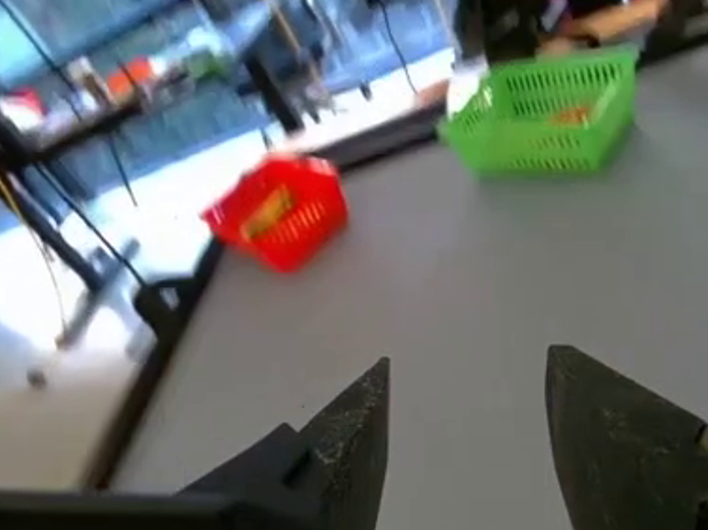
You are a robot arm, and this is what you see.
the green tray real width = 15.7 cm
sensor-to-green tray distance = 51.6 cm
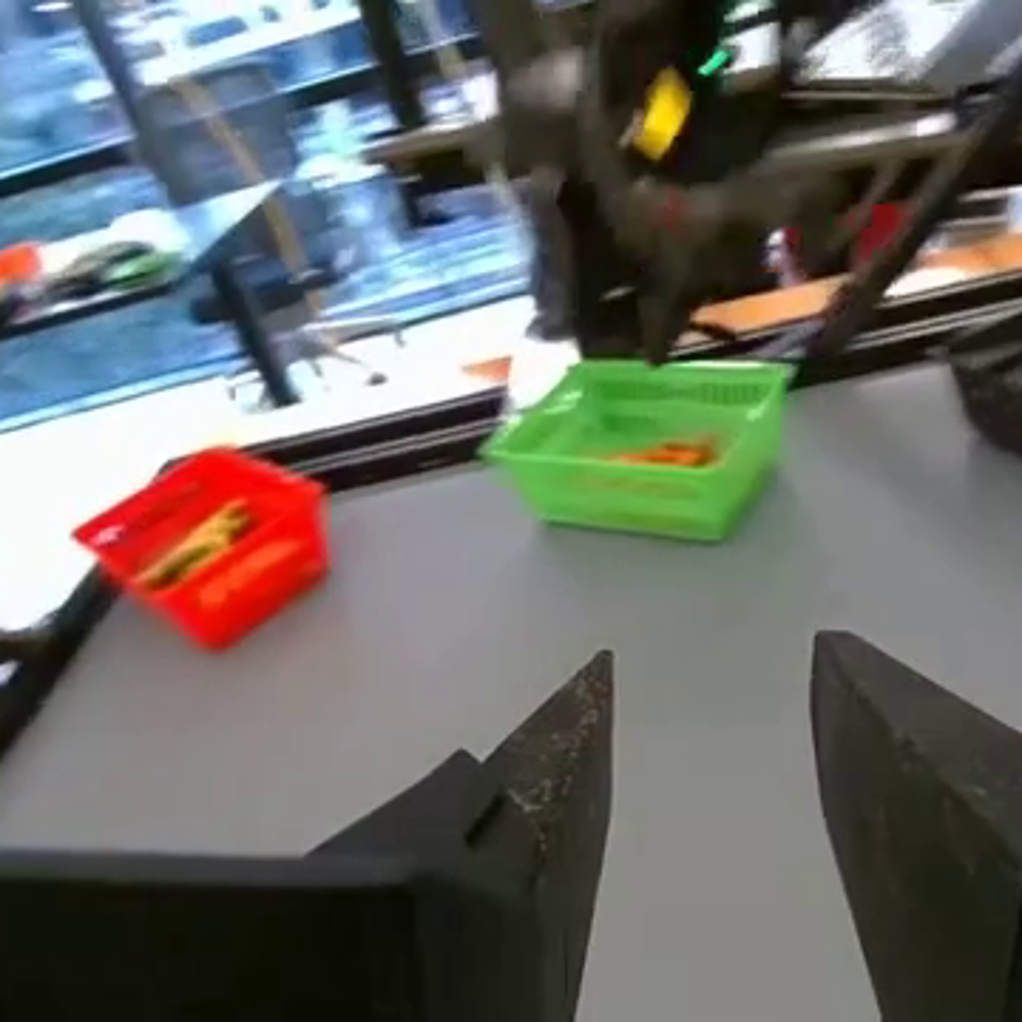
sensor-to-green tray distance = 60.2 cm
